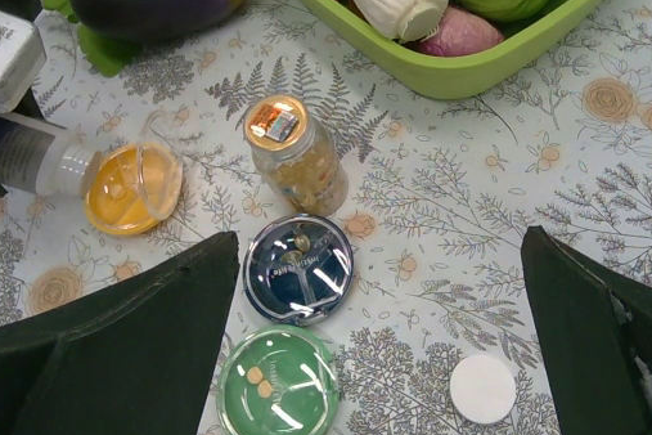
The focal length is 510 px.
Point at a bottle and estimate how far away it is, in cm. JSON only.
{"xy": [37, 156], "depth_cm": 33.1}
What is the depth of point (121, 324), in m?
0.084
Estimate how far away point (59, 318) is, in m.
0.083
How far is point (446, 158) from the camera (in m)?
0.374
